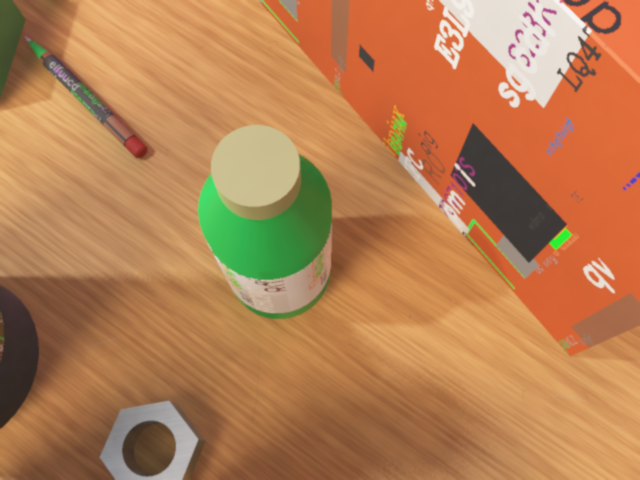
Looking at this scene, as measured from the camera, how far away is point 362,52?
0.328 m

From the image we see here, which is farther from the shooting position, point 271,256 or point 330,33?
point 330,33

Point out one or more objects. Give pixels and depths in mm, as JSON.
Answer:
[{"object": "pen", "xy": [90, 101], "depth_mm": 379}]

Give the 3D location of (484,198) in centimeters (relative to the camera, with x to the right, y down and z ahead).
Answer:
(7.4, -1.9, 31.3)

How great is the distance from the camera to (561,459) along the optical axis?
0.328 m

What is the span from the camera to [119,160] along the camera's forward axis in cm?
37.8

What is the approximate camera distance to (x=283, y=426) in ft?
1.096

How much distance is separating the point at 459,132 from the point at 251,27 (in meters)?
0.166

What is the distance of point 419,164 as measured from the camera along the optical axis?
1.161 feet

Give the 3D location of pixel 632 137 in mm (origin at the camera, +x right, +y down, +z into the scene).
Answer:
(91, -30, 203)

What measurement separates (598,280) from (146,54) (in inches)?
10.73

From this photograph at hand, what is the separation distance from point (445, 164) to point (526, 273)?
6.4 cm

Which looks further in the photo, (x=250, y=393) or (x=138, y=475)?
(x=250, y=393)

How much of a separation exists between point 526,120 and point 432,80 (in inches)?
2.13

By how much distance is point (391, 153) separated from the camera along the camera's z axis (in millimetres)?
378

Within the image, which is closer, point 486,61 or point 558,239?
point 486,61

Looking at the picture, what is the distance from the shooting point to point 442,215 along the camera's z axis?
1.203 feet

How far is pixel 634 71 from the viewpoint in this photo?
18.7 cm
